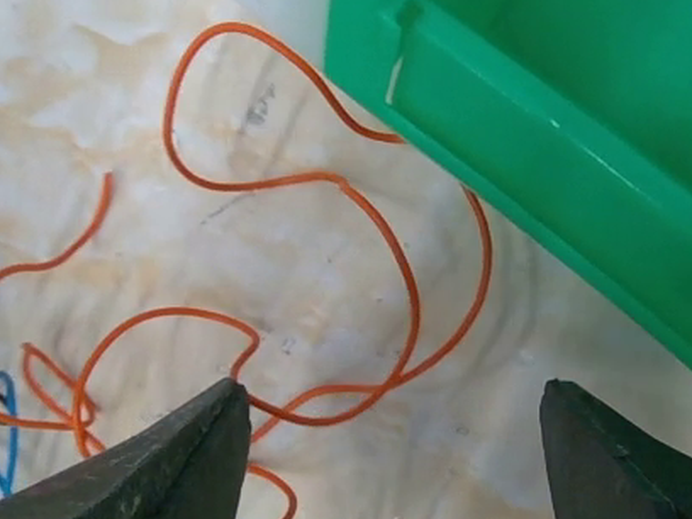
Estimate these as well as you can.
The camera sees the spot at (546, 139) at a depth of 115 mm.
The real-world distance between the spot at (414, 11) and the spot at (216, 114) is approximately 77 mm.
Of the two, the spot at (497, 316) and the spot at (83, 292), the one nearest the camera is the spot at (497, 316).
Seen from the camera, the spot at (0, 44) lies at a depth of 206 mm.
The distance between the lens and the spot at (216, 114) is 184 mm.
